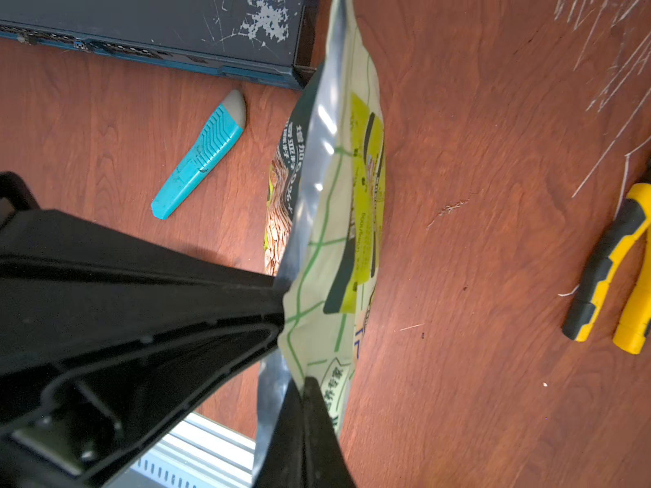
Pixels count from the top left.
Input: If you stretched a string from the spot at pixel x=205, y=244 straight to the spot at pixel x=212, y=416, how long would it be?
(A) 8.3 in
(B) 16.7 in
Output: A
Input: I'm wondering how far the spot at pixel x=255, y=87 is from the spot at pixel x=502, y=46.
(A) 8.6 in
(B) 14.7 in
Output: A
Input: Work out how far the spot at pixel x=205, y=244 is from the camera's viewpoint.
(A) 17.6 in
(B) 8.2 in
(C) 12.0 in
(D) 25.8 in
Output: C
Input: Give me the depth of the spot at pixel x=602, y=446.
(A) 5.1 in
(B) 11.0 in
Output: B
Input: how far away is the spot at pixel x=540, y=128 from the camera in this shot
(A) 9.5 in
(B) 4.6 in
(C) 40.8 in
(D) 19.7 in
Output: A
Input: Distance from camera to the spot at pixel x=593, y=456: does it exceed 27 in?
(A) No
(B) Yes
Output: A
